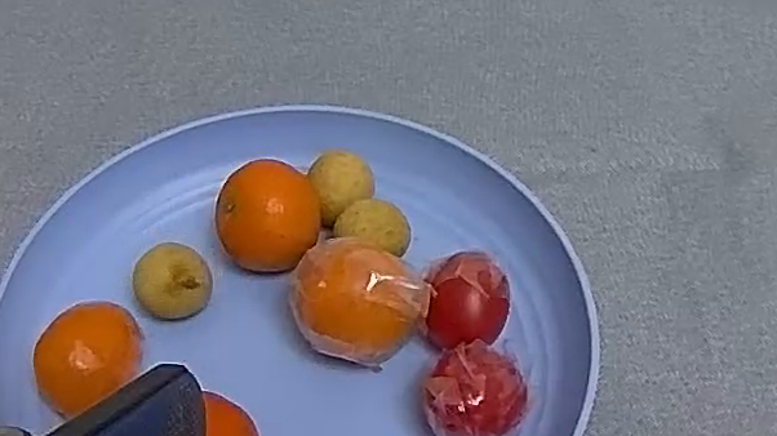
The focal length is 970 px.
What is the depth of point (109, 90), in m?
0.399
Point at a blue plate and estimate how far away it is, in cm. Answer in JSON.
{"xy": [324, 418], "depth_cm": 29.6}
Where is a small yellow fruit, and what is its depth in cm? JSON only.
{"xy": [174, 285], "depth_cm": 30.7}
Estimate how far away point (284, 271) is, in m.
0.334
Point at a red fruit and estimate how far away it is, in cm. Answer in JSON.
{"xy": [475, 395], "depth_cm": 28.0}
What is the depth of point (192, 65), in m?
0.413
